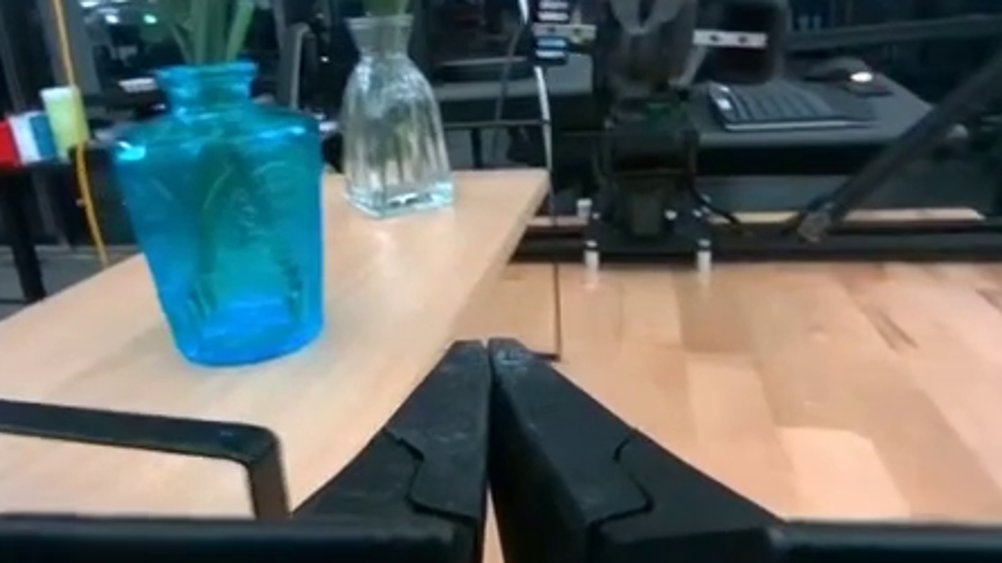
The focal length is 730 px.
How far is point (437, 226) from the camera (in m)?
0.398
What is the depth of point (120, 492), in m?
0.186
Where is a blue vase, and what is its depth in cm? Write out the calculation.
Position in the image: (217, 163)
Opposite edges: (209, 66), (234, 362)
Size in the image = √((234 − 209)² + (362 − 66)²) = 297 px
True size ≈ 10.0 cm
Distance = focal length × true size / size in the image = 730 × 10.0 / 297 = 24.6 cm
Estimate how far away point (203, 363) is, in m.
0.258
